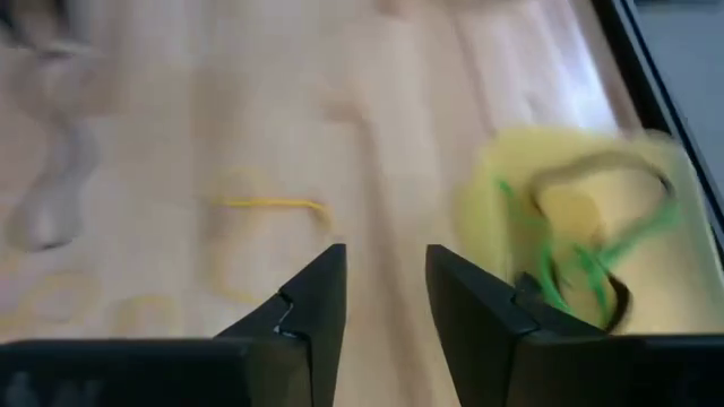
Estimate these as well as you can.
Relative to the camera, the spot at (663, 197) sits at a depth of 0.228 m.
From where the picture was taken, the spot at (93, 26) is about 0.275 m away.
The spot at (517, 20) appears at a camera distance of 0.325 m.
From the viewpoint of this photo, the spot at (204, 130) is 0.259 m away.
Measured from the camera, the spot at (628, 309) is 0.239 m away.
The distance from the camera to the spot at (332, 266) is 0.089 m.
The spot at (476, 110) sits 0.291 m from the camera.
The Euclidean distance from the spot at (204, 130) to the spot at (517, 20) measures 0.282 m.
